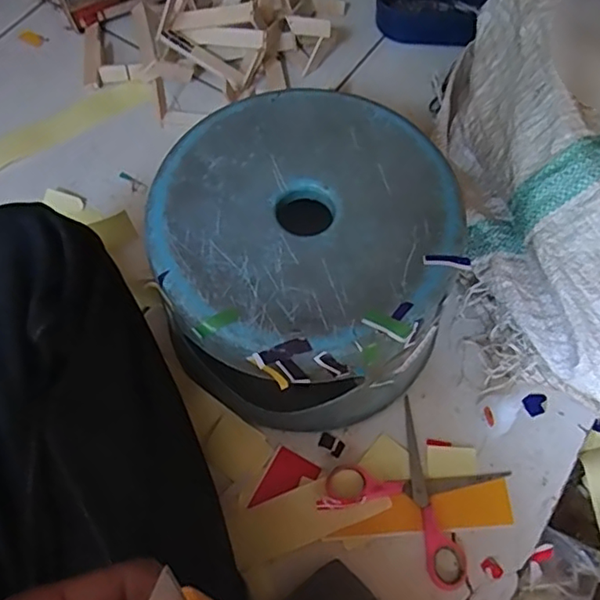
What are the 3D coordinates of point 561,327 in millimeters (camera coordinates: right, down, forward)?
(209, 22, 460)

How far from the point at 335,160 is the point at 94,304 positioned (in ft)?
0.67

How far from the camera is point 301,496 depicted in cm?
47.8

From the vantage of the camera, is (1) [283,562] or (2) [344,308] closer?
(2) [344,308]

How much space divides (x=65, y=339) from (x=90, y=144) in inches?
13.67

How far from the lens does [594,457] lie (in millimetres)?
599

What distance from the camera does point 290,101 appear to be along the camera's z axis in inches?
17.71

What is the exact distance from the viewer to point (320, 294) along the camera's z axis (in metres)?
0.38

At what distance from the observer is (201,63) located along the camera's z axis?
0.67 m

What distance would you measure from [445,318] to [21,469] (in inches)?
14.70

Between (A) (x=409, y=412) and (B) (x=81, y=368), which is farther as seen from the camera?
(A) (x=409, y=412)

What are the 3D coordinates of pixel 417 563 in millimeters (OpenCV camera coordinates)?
(93, 209, 457)

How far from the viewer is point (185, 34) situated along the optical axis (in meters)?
0.65

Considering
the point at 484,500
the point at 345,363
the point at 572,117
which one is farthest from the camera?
the point at 484,500

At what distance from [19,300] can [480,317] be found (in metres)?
0.39

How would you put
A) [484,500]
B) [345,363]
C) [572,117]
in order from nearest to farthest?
[345,363]
[572,117]
[484,500]

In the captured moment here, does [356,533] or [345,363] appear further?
[356,533]

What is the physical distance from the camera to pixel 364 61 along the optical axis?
69.0 centimetres

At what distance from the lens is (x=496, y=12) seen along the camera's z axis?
0.53 m

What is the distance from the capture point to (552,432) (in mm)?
503

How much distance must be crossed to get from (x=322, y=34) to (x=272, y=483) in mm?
482

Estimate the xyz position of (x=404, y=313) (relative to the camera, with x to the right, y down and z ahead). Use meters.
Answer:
(0.068, 0.009, 0.375)

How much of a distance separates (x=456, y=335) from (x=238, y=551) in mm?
270
